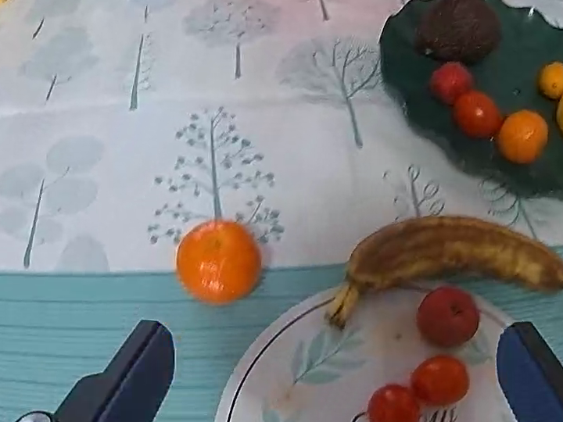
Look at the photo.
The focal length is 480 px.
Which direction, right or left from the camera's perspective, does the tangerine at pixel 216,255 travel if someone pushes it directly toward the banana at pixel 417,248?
right
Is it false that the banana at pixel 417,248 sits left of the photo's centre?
yes
